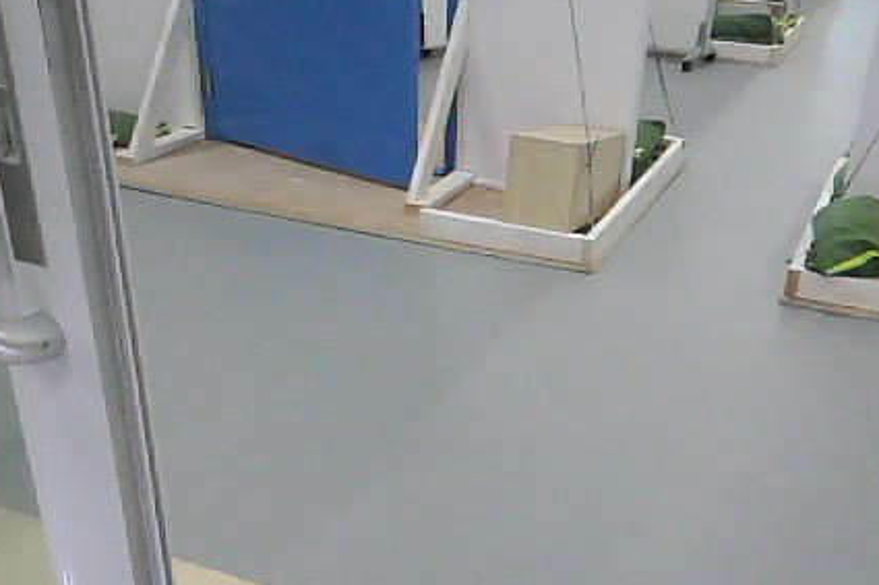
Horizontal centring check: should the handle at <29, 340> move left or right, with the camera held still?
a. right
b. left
a

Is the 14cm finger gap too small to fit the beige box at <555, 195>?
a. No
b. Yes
b

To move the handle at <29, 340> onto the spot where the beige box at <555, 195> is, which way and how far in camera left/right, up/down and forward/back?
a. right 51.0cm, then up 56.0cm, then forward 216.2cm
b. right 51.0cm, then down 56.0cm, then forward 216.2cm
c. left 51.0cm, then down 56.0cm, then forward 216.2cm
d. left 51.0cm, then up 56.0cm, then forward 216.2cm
a

